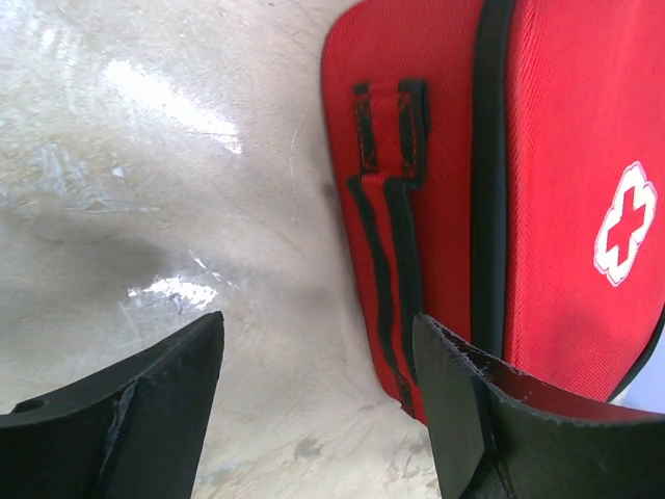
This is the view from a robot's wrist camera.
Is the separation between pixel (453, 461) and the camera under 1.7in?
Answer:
No.
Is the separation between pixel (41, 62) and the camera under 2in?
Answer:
No.
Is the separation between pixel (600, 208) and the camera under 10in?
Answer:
Yes.
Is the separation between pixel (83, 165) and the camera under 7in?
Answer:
Yes.
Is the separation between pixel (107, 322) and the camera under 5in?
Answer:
No.
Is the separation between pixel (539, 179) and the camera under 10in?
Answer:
Yes.
